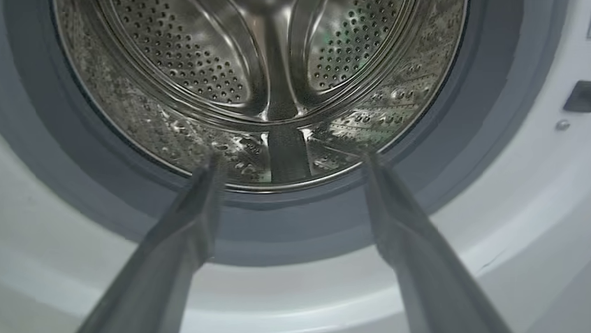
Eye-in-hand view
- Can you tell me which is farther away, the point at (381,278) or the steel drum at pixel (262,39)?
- In terms of distance to the camera, between the point at (381,278) and the steel drum at pixel (262,39) the larger belongs to the steel drum at pixel (262,39).
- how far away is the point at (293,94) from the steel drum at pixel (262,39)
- distance from the steel drum at pixel (262,39) to the point at (293,94) is roughly 121 mm
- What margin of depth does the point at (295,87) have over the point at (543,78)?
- The point at (295,87) sits deeper in the scene than the point at (543,78), by 425 mm.
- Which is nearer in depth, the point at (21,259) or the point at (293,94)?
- Of the point at (293,94) and the point at (21,259), the one nearer the lens is the point at (21,259).
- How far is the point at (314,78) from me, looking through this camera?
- Measured from the camera, the point at (314,78) is 631 mm away.
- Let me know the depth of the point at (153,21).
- The estimated depth of the point at (153,21) from the camera is 543 mm.
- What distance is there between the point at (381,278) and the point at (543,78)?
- The actual distance between the point at (381,278) and the point at (543,78) is close to 215 mm.
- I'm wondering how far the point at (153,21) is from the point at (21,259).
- From the point at (21,259) to the point at (153,21) it is 416 mm.
